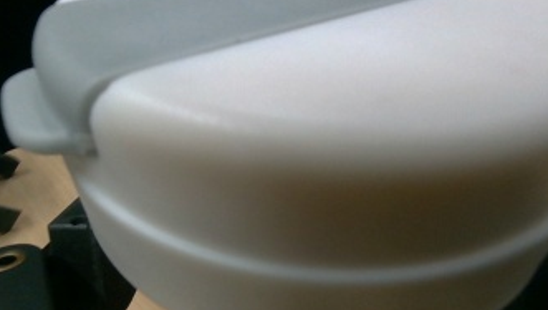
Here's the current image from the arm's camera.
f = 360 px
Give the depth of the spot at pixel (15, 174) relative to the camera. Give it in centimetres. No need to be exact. About 38 centimetres
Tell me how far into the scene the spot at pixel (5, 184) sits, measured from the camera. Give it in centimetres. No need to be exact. About 37 centimetres
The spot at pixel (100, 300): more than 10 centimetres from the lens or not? No
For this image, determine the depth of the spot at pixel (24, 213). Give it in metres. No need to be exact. About 0.33 metres
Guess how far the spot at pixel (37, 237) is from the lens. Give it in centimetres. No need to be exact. About 30 centimetres
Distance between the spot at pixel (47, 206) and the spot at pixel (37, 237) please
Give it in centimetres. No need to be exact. About 4 centimetres
